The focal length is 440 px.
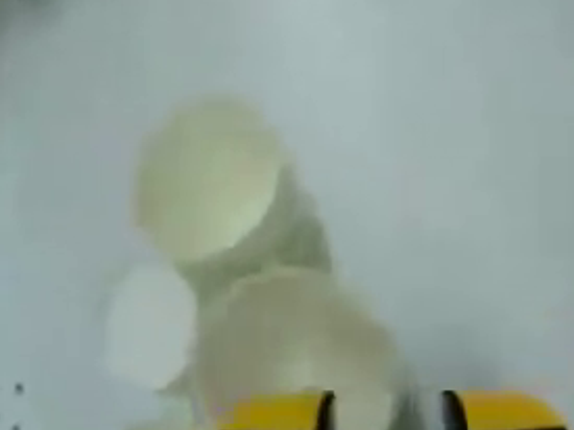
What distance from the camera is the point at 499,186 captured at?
0.723 ft

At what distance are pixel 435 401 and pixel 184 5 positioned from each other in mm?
348

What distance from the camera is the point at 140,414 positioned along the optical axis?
0.811 feet

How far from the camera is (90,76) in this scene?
1.164 feet

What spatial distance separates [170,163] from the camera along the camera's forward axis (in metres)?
0.19

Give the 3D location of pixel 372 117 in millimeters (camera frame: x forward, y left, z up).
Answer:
(257, -50, 58)

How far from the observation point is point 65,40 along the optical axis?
392 millimetres

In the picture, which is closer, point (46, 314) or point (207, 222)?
point (207, 222)

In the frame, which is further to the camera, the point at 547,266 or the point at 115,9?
the point at 115,9

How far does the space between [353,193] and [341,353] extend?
12.0 centimetres

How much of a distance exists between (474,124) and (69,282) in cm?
29.0

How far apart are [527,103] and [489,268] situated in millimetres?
104

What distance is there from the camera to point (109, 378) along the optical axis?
0.857ft

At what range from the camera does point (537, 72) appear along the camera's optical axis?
23.3 cm

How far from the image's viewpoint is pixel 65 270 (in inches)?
11.71

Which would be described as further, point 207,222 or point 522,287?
point 522,287

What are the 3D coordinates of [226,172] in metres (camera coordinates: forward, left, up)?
(0.182, 0.025, 0.017)

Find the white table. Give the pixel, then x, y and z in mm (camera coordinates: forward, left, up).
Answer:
(481, 46), at (250, -120, 108)
